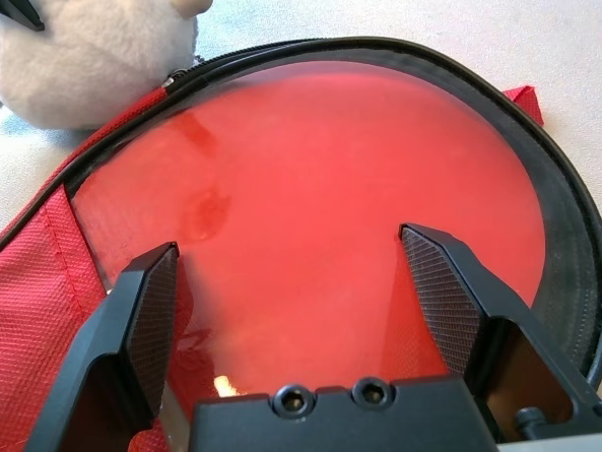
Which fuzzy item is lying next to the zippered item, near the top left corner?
A white plush toy
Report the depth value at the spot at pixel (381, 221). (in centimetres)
about 12.9 cm
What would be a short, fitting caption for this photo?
Gripper over a red zippered bag
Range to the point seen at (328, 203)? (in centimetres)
about 13.2 cm
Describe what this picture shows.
Two black gripper fingers reach over a red bag with a shiny panel and black trim, with a fluffy white plush item at the upper left on a pale surface.
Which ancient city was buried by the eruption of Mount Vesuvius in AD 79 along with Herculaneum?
Pompeii
